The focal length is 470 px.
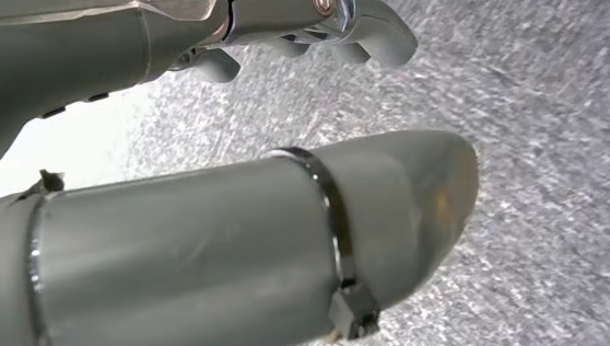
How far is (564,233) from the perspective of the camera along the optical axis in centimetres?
53.8

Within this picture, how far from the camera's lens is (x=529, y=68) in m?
0.58

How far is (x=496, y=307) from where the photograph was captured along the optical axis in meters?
0.58

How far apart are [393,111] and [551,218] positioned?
10.38 inches

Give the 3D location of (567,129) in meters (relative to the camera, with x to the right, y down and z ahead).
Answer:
(0.302, -0.050, 0.546)

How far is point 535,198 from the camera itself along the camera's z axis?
1.846ft

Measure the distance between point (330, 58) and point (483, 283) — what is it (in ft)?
1.39

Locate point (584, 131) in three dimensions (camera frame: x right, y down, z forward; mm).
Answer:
(315, -46, 534)

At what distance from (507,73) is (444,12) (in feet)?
0.44

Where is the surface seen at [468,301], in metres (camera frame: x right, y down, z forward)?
(0.208, 0.164, 0.604)

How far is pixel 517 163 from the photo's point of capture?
0.58 m

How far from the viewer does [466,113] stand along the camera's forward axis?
0.63 metres

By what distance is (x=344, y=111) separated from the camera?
765 mm

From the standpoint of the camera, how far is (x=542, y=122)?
0.56 metres

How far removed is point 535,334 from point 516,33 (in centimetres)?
36.5

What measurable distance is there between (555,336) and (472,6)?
42.6cm

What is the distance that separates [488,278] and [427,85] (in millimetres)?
273

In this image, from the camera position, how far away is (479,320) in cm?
59.3
